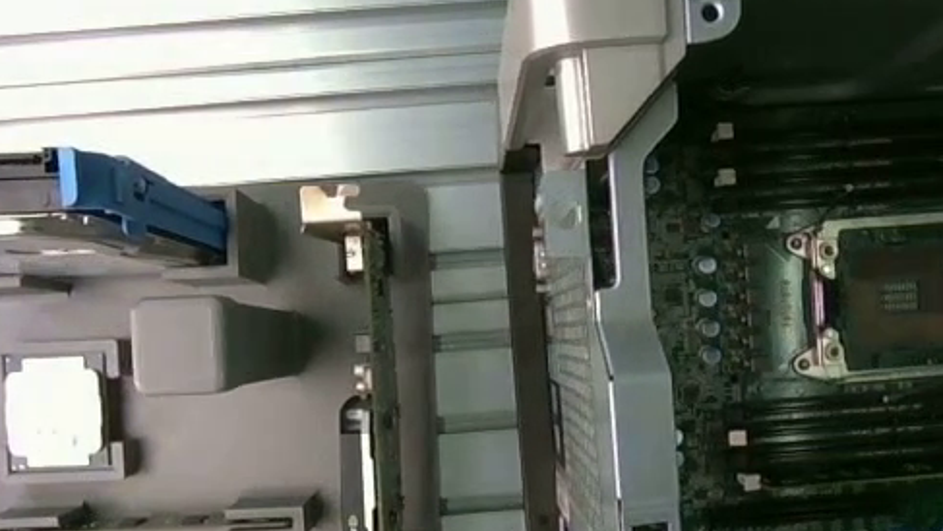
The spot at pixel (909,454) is 0.6 in above the table.
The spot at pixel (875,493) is 0.6 in above the table.
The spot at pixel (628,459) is 6.6 in above the table.
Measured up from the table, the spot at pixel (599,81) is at 6.4 in.
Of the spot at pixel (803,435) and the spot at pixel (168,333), the spot at pixel (168,333) is higher.
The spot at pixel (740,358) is 0.6 in above the table.
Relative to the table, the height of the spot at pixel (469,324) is 0.0 in.
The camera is 14.5 in above the table.
